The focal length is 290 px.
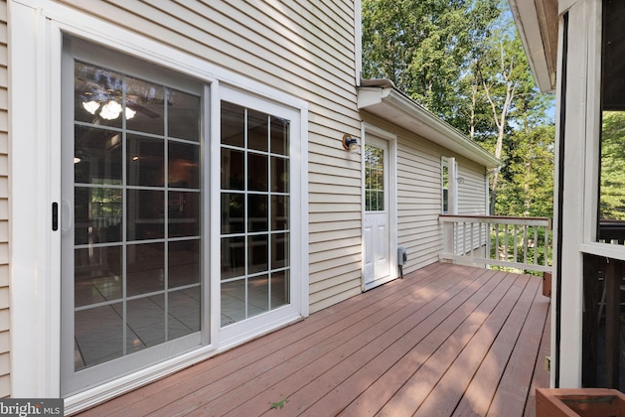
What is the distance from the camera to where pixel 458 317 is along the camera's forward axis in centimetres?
297

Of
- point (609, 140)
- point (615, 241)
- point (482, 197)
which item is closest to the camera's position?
point (609, 140)

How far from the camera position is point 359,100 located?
151 inches

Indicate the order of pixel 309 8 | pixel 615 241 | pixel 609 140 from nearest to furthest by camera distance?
pixel 609 140 → pixel 615 241 → pixel 309 8

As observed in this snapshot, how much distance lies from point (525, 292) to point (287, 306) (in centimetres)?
319

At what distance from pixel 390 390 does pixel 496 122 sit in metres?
15.3

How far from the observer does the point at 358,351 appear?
2.26m

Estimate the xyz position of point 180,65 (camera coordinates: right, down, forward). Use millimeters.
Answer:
(-904, -983, 2017)

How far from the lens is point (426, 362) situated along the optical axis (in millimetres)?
2104

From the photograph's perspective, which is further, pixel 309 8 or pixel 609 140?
pixel 309 8

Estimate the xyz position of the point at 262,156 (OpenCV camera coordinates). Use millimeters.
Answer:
(-444, -467, 2630)

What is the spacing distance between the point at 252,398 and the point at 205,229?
1.15 metres

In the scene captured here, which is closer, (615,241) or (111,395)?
(111,395)

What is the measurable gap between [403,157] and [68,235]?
14.7ft

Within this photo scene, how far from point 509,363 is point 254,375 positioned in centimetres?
179

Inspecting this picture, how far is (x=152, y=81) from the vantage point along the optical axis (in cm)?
195

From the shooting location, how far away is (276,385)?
5.99 feet

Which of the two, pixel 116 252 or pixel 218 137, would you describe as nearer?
pixel 116 252

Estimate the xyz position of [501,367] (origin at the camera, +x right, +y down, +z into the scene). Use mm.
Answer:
(1308, 1105, 2035)

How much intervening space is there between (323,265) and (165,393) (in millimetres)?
1854

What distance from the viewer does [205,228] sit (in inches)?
85.6

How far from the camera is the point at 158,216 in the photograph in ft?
6.49

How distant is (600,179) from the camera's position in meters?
1.38
